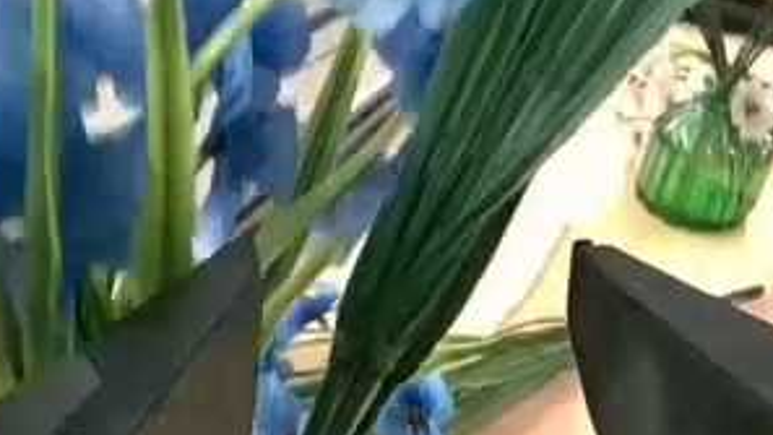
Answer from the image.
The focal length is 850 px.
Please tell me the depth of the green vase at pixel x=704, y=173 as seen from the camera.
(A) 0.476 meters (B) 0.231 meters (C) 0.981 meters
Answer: A
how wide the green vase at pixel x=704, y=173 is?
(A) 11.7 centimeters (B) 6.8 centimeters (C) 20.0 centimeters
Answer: B
